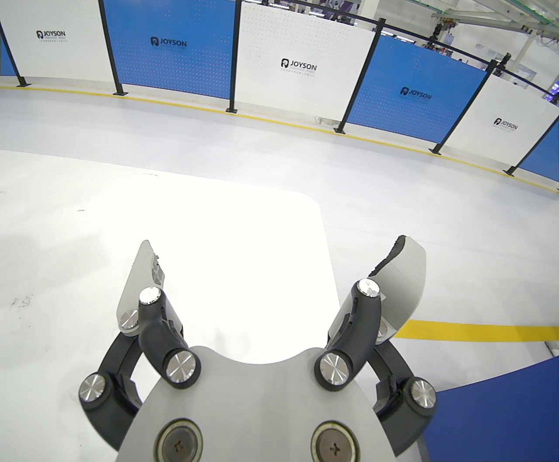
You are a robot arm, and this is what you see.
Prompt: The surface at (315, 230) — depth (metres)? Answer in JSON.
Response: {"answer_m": 0.39}

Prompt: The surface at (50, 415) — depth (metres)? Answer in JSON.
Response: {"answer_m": 0.18}

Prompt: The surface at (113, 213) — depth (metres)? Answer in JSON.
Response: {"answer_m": 0.36}

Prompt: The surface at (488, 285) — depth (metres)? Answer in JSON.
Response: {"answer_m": 1.30}

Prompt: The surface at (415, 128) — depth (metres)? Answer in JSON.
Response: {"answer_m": 2.44}

